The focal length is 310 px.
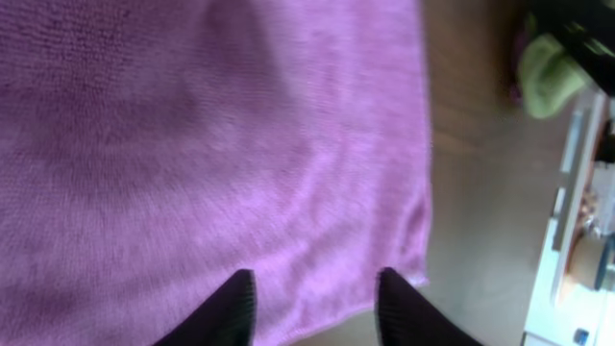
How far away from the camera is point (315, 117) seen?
0.634 feet

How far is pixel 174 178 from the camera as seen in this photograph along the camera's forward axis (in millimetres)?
143

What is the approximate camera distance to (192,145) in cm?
14.6

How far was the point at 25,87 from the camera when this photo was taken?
0.10 metres

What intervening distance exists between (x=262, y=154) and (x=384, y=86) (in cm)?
11.5

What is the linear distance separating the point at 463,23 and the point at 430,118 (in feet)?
0.33

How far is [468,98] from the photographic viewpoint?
0.33 m

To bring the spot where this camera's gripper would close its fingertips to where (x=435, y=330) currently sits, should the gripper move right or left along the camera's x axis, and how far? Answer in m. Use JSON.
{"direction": "right", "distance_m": 0.025}

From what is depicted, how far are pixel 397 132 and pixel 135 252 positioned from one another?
201 mm

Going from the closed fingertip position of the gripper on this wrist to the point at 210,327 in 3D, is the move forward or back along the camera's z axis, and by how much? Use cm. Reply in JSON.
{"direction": "back", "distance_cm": 2.9}

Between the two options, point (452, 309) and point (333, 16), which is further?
point (452, 309)

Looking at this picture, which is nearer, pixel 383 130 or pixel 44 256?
pixel 44 256

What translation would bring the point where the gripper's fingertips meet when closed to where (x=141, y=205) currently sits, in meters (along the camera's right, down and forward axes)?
(-0.072, -0.020, 0.040)

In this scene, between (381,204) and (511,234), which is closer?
(381,204)

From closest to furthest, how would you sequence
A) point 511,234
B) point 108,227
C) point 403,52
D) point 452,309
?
1. point 108,227
2. point 403,52
3. point 452,309
4. point 511,234

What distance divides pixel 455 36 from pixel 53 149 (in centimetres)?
31.3

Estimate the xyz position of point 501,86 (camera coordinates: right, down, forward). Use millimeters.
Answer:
(238, -108, 386)

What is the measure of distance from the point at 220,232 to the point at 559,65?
1.338 feet

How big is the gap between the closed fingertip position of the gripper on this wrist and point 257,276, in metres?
0.10

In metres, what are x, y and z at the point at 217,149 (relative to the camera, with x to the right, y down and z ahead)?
(-0.046, -0.012, 0.154)

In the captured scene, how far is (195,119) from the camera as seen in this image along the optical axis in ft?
0.47

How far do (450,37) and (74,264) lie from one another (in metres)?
0.32

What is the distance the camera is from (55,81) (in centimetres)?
10.9

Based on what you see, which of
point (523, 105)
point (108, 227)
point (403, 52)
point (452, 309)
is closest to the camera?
point (108, 227)

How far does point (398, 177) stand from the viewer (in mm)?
267

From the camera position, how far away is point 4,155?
0.10 metres

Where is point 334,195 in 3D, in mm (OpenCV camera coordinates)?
(17, 15, 217)
